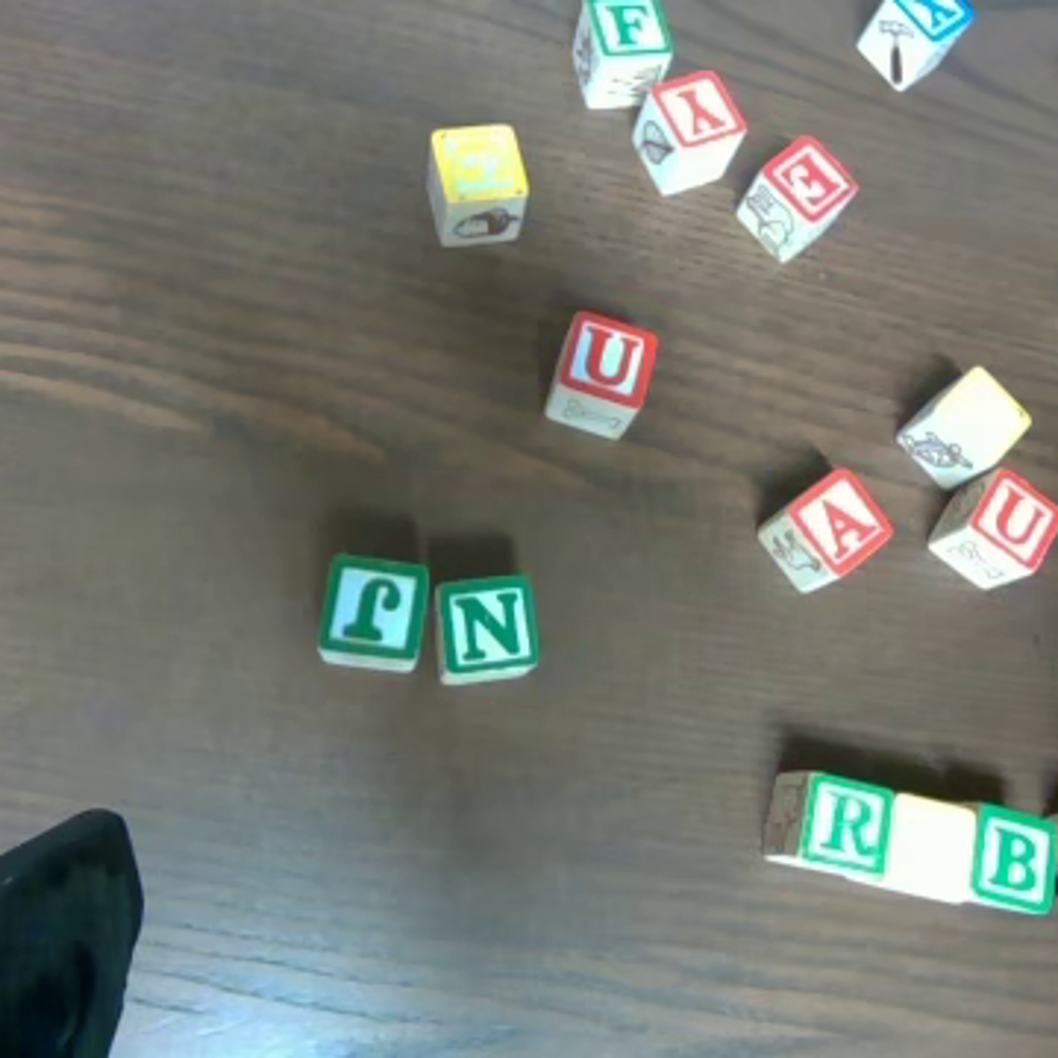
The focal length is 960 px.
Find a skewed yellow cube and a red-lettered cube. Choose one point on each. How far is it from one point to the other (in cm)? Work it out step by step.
Skewed yellow cube: at (477, 171), depth ≈ 33.9 cm
Red-lettered cube: at (830, 527), depth ≈ 33.1 cm
Difference across the image ≈ 17.6 cm
Depth difference = 33.9 − 33.1 = 0.8 cm
Straight-line distance = √(difference across the image² + depth difference²) = √(17.6² + 0.8²) = 17.6 cm
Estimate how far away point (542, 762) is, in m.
0.32
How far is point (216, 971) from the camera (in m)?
0.28
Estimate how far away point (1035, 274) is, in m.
0.42
